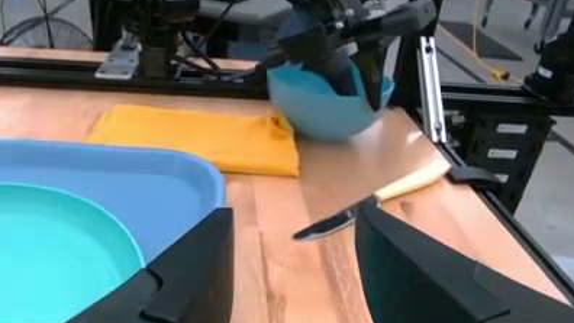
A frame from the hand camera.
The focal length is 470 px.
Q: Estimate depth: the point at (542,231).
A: 1.908 m
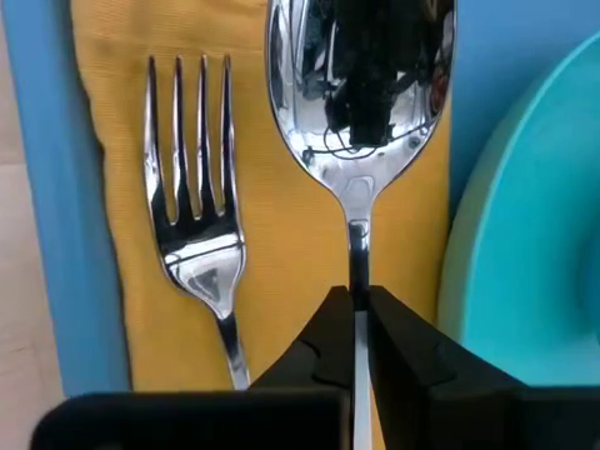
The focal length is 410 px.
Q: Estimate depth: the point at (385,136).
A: 0.092 m
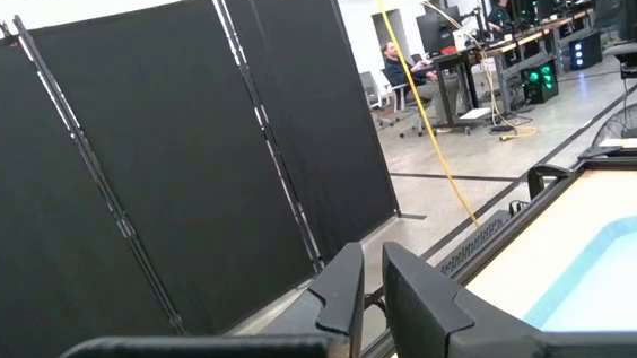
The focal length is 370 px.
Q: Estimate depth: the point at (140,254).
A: 1.628 m
